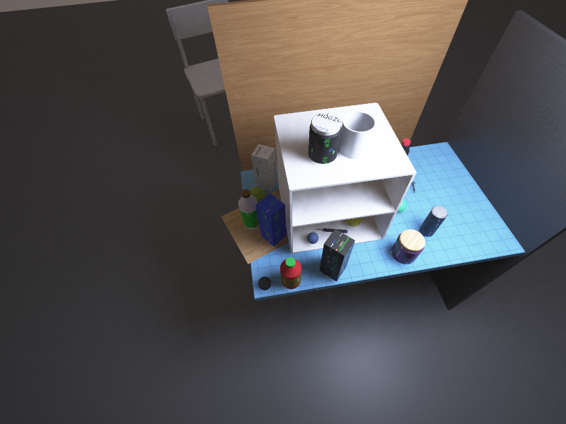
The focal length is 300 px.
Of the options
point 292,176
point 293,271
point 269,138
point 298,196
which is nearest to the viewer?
point 292,176

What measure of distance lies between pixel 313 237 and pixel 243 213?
0.27m

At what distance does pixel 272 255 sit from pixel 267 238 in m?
0.07

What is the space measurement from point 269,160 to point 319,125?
1.283 feet

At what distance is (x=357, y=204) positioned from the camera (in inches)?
38.28

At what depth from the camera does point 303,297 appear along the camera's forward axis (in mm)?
1667

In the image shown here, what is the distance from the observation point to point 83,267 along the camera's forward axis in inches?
71.61

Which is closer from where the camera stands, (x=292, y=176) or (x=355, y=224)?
(x=292, y=176)

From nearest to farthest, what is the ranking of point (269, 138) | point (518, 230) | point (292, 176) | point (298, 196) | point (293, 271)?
point (292, 176) → point (293, 271) → point (298, 196) → point (518, 230) → point (269, 138)

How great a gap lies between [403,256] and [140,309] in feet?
4.70

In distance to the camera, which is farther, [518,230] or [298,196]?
[518,230]

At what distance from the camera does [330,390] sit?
1406 mm

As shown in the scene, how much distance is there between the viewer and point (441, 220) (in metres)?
1.01

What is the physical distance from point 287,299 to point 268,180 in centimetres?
77.9

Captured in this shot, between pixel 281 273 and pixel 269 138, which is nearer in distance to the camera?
pixel 281 273

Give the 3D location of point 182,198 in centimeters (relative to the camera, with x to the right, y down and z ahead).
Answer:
(-71.7, -9.3, 210.1)

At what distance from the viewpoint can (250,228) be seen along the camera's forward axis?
114.4 cm

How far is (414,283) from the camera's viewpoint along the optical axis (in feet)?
5.55

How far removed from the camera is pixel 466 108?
123.7cm

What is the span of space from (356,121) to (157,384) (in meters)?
1.50

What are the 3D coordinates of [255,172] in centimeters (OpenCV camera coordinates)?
(-11.3, -15.9, 119.3)

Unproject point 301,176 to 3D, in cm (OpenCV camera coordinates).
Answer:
(5.1, -9.8, 81.1)

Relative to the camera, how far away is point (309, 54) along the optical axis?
48.76 inches
